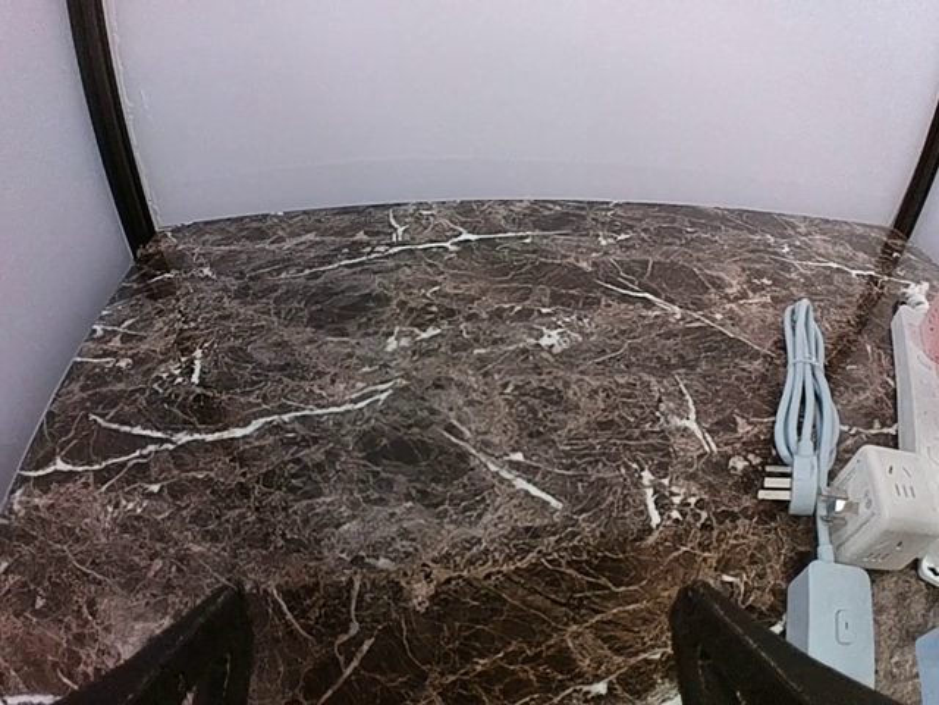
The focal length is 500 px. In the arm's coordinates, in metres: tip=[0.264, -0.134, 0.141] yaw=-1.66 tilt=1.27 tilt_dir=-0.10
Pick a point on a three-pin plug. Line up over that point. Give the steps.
Three-pin plug: at (803, 483)
Going straight down, the gripper lands: below the picture
Error right in the picture ≈ 0.196 m
Error up in the picture ≈ 0.094 m
Picture right, in the arm's axes = (cos(yaw), sin(yaw)) = (cos(-1.66), sin(-1.66)) = (-0.089, -0.996)
Picture up, in the arm's axes = (-sin(yaw), cos(yaw)) = (0.996, -0.089)
Move = error right × picture right + error up × picture up = 0.196 × (-0.089, -0.996) + 0.094 × (0.996, -0.089) = (0.076, -0.204) m
New position = tip + move = (0.264, -0.134) + (0.076, -0.204) = (0.340, -0.338) m
Distance to move = √(0.076² + (-0.204)²) = 0.218 m
Lined up before the move (within 0.02 m)? 0.218 ≥ 0.02, so no
